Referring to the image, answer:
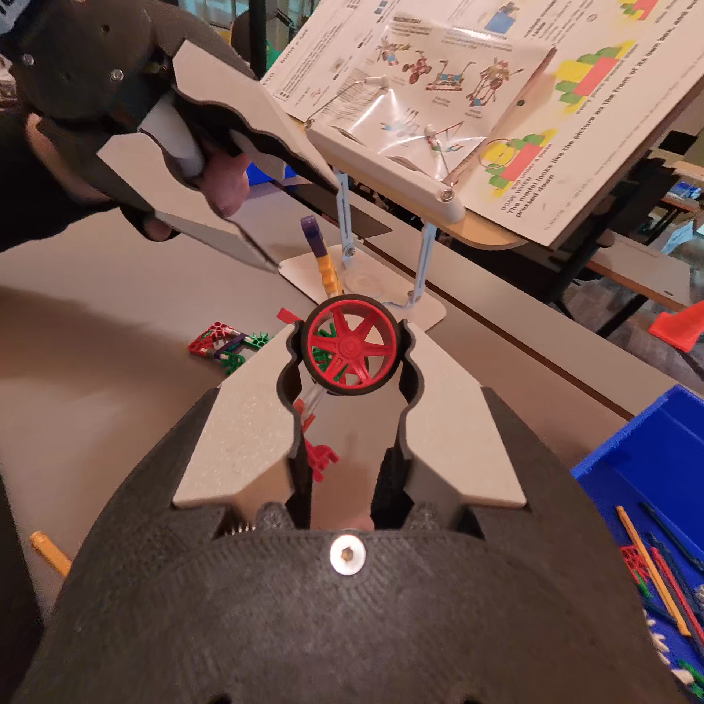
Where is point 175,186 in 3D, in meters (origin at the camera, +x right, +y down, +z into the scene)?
(-0.088, -0.083, 0.148)

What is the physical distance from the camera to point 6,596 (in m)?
0.15

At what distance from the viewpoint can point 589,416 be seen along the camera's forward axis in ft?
1.18

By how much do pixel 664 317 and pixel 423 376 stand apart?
3.50 m

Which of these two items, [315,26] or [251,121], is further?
[315,26]

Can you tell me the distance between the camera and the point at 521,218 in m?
0.24

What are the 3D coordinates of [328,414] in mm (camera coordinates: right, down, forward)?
(-22, 60, 285)

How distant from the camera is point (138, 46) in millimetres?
145

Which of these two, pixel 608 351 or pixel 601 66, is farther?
pixel 608 351

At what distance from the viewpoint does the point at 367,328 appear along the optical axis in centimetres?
13.0

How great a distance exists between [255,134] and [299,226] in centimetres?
40.9

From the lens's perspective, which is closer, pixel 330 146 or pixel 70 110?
pixel 70 110

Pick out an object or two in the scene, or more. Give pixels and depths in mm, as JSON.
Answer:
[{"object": "tabletop", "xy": [114, 304], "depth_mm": 321}, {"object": "wheel", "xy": [350, 346], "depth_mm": 126}]

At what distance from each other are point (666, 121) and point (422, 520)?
336mm

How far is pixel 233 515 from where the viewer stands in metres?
0.06

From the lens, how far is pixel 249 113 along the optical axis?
0.15m

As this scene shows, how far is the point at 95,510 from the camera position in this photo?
0.642 ft

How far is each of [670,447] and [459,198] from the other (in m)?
0.29
